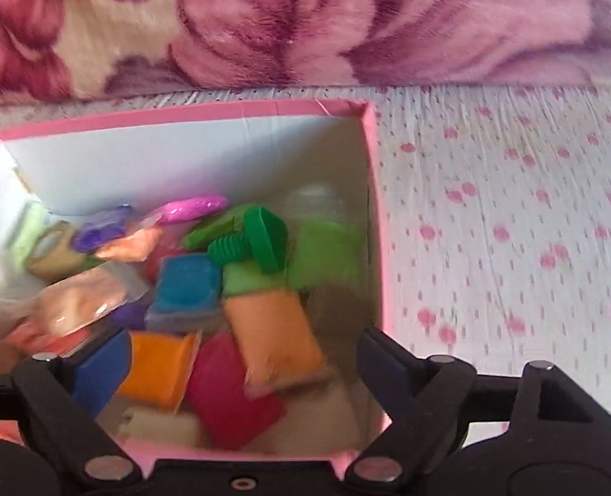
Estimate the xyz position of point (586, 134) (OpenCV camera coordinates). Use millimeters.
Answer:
(276, -105, 369)

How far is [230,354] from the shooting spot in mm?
237

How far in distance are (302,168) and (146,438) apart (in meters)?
0.196

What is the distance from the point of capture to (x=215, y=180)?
1.018 feet

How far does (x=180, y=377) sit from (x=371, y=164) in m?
0.150

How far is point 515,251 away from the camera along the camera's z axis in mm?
311

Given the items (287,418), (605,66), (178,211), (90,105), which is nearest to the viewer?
(287,418)

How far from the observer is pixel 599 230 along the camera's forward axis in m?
0.310

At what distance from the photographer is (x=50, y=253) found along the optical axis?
0.295 metres

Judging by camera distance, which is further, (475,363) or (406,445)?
(475,363)

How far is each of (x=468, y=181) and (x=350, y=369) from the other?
0.621 feet

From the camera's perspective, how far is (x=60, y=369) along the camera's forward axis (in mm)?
87

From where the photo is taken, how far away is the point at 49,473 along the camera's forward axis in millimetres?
49

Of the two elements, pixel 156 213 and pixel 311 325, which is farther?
pixel 156 213

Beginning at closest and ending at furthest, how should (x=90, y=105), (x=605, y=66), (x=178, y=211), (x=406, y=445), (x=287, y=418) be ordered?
(x=406, y=445)
(x=287, y=418)
(x=178, y=211)
(x=605, y=66)
(x=90, y=105)

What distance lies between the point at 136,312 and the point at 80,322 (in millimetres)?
37

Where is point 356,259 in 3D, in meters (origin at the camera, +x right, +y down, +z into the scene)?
(0.034, 0.008, 0.305)

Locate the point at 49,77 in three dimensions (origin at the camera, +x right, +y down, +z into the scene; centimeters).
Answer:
(-28.7, -19.6, 43.1)

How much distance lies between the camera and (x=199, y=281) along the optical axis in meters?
0.275

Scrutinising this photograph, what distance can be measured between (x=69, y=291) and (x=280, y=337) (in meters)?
0.139

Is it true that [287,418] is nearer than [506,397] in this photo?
No

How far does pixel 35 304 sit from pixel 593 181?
0.448 m

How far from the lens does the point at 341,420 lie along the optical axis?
0.776ft
